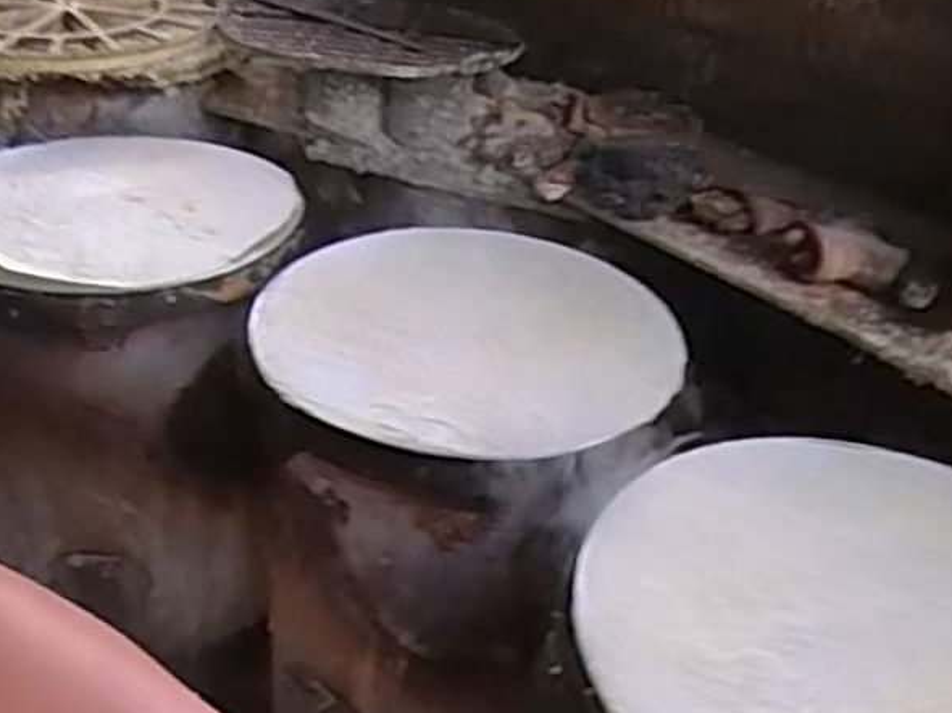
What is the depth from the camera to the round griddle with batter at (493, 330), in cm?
96.4
